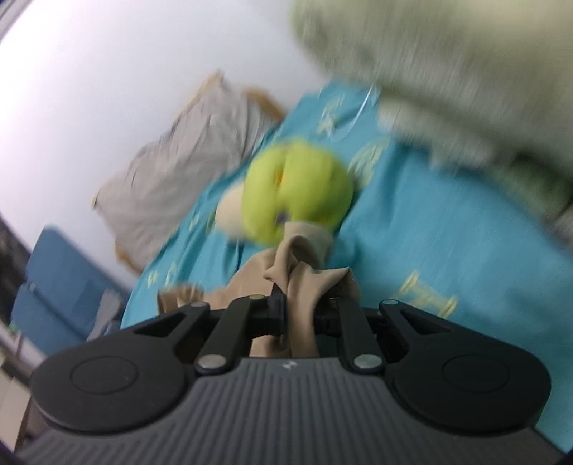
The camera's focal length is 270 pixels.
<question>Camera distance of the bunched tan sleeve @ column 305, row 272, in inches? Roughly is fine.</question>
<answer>4 in</answer>
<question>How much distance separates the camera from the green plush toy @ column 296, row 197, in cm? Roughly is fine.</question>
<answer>22 cm</answer>
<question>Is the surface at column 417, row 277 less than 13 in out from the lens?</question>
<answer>Yes</answer>
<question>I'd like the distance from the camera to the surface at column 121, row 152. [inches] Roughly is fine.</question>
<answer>32 in</answer>
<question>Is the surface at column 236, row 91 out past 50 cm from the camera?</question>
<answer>Yes</answer>
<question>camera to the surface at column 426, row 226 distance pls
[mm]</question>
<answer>156 mm</answer>
